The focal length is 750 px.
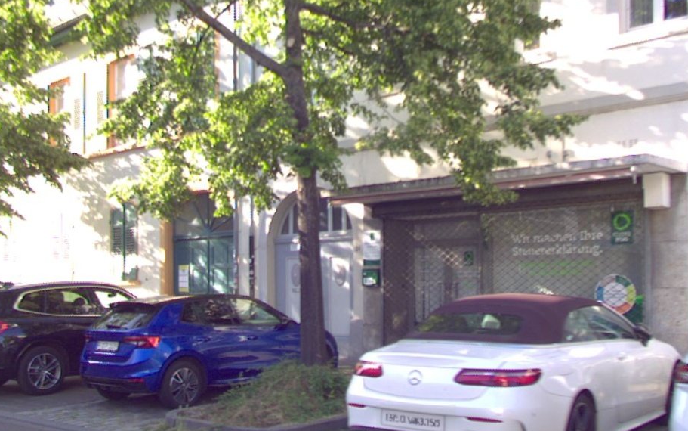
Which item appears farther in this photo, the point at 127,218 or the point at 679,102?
the point at 127,218

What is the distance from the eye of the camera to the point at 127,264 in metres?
19.9

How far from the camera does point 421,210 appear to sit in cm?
1392

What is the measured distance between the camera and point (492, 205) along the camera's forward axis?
10982mm

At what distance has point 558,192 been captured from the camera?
40.4 ft

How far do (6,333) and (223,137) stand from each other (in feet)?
13.7

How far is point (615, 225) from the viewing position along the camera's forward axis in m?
12.7

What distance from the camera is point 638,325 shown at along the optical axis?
751 centimetres

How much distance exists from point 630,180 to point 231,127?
6117mm

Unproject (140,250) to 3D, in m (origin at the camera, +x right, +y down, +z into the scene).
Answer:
(-5.36, 0.90, 19.62)

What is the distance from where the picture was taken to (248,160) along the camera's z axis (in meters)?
12.6

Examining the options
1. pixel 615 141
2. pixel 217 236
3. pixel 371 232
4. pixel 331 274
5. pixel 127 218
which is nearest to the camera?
pixel 615 141

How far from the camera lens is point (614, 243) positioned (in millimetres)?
12347

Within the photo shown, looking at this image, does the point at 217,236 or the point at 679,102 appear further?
the point at 217,236

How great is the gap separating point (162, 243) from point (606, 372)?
14.6 meters

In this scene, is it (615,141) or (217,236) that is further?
(217,236)

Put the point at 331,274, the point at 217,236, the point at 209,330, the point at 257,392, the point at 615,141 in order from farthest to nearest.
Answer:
1. the point at 217,236
2. the point at 331,274
3. the point at 615,141
4. the point at 209,330
5. the point at 257,392

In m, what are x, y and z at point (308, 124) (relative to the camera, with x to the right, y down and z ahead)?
(-0.47, -1.12, 9.77)

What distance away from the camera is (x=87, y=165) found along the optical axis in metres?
18.6

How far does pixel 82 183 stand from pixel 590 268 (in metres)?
14.6

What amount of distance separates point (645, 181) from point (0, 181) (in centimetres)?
1497

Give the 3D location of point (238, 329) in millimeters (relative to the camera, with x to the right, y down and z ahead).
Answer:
(-1457, 1516, 10221)

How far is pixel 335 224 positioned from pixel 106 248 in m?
6.74
